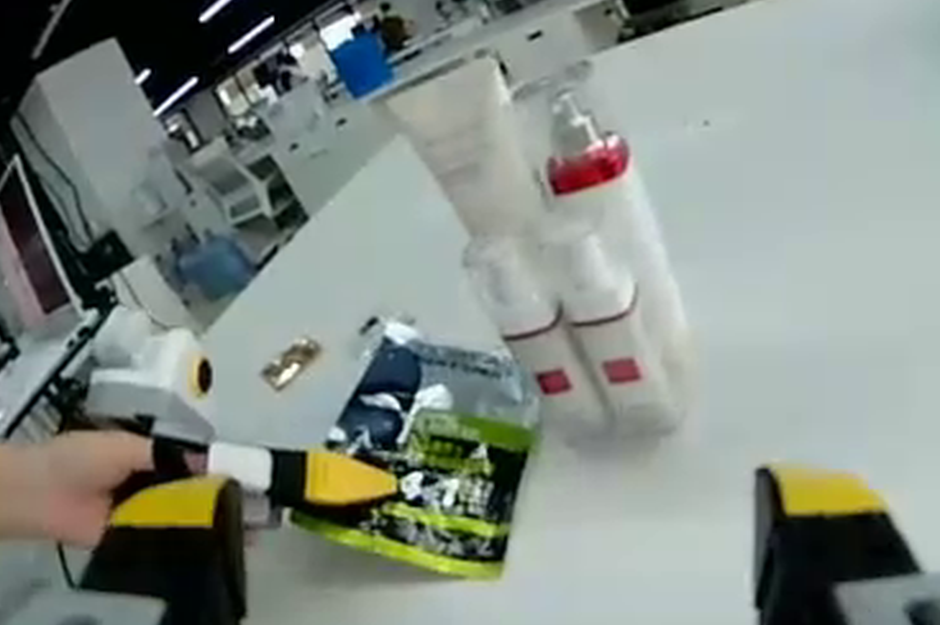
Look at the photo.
Planning a pinch grasp on the bottle at (526,308): how wide is it (millimeters)?
=> 27 mm
Find the distance between the bottle at (526,308) and the camera. Use millimeters.
=> 220 mm
